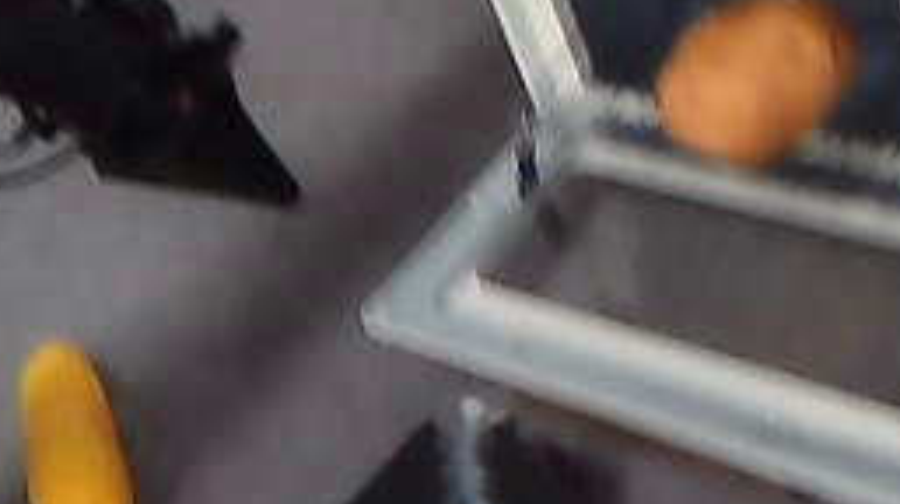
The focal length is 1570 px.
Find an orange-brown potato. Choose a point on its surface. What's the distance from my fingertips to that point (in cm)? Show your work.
Where the fingertips would meet: pixel (474, 456), depth ~ 13.4 cm
Orange-brown potato: pixel (754, 78), depth ~ 62.9 cm
Forward = object depth - fingertip depth = 62.9 - 13.4 = 49.5 cm
Right of the fingertips ~ 11.1 cm
Down from the fingertips ~ -5.5 cm
Total distance = sqrt(forward**2 + right**2 + down**2) = sqrt(49.5**2 + 11.1**2 + (-5.5)**2) = 51.0 cm
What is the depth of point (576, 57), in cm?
76.8
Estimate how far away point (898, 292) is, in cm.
70.9
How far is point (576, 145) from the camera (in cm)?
78.0
